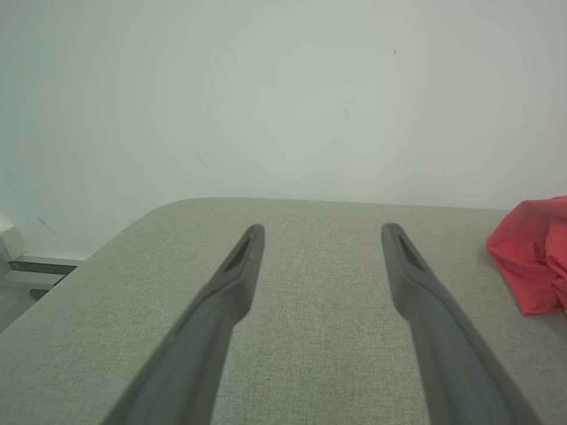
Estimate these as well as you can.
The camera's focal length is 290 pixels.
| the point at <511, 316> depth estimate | 239 mm. |
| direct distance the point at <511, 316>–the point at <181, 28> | 700 mm. |
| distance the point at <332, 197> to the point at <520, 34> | 481 mm. |
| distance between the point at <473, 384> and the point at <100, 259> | 430 mm. |
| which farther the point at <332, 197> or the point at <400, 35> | The point at <332, 197>. |
